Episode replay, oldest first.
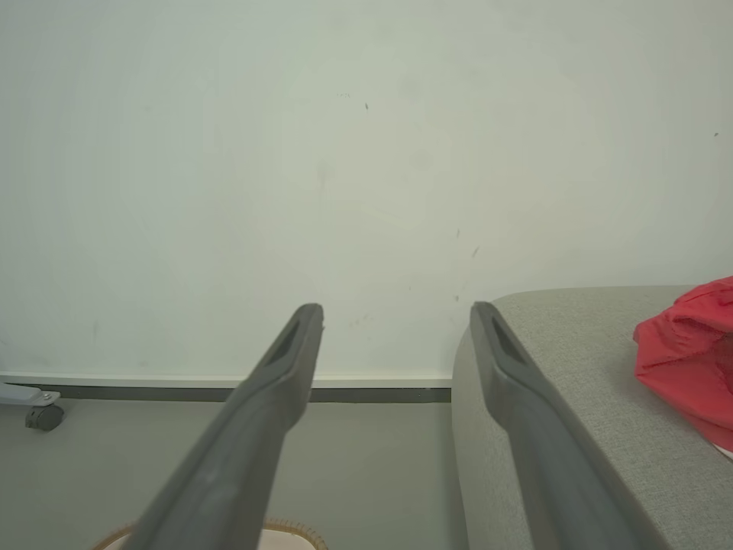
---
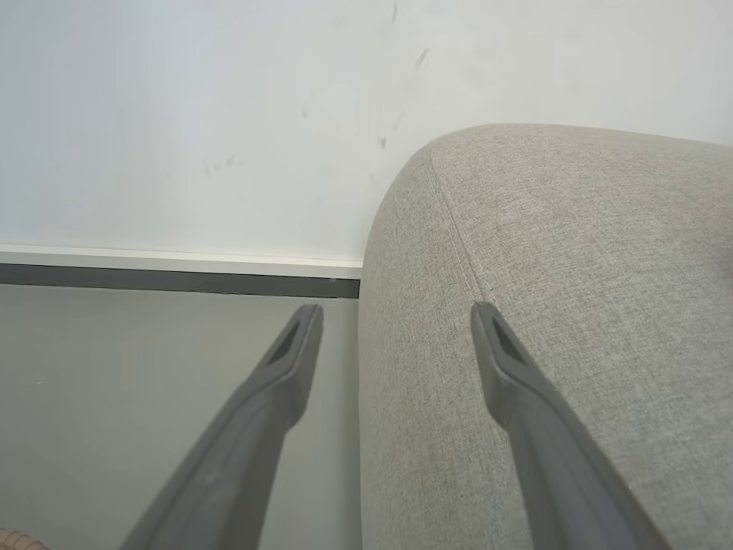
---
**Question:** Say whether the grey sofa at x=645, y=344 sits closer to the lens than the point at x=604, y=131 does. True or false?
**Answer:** True

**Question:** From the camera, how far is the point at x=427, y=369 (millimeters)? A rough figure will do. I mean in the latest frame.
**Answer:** 158 mm

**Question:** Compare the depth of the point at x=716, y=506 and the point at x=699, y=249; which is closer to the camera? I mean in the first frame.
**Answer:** The point at x=716, y=506

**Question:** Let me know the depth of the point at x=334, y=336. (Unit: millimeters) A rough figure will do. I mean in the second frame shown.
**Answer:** 540 mm

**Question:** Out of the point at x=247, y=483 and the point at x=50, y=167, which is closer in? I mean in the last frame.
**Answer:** The point at x=247, y=483

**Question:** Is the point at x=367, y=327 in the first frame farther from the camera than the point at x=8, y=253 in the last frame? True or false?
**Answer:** True

